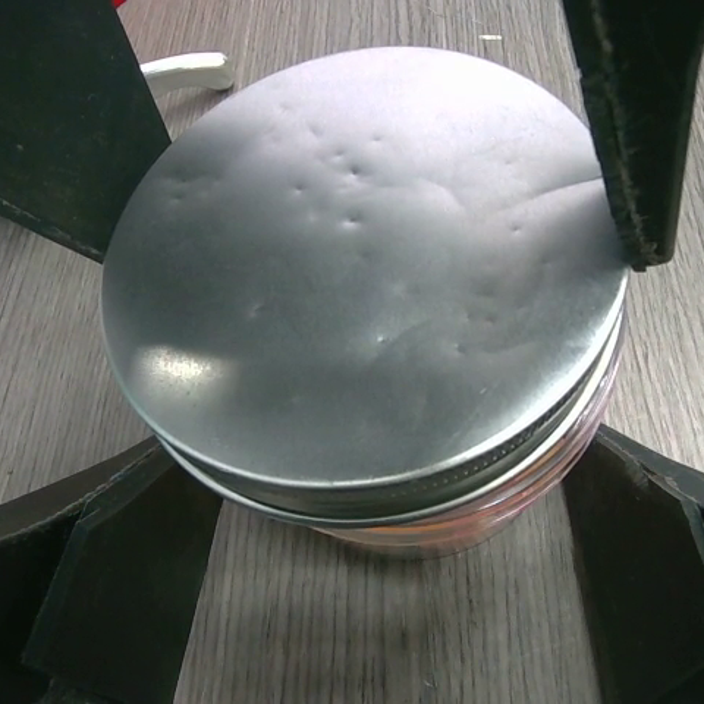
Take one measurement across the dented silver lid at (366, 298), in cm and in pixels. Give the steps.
True span ≈ 8.2 cm
Edge pixels: (292, 521), (448, 52)
Span in the image = √((448 - 292)² + (521 - 52)²) = 494 px
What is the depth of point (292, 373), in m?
0.078
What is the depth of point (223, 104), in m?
0.103
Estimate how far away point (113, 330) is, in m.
0.085
